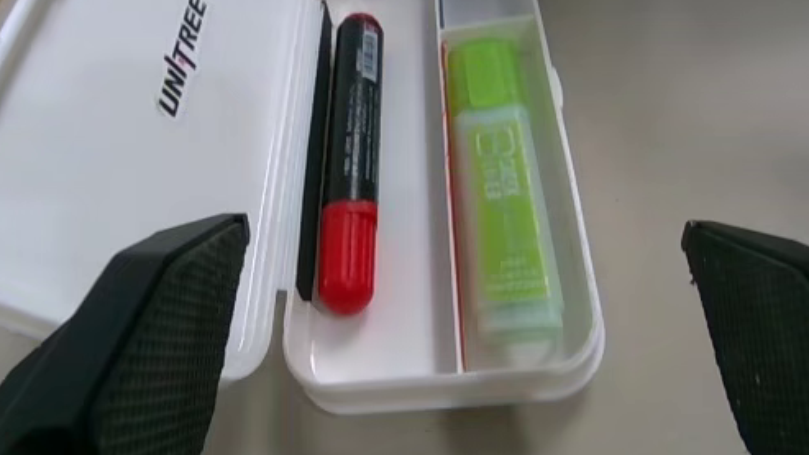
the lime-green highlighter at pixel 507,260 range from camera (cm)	17.5
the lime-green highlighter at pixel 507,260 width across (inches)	1.0
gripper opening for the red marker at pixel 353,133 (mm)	16
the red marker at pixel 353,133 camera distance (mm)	208
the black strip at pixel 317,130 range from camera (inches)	8.7
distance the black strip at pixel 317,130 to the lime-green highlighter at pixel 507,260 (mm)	84
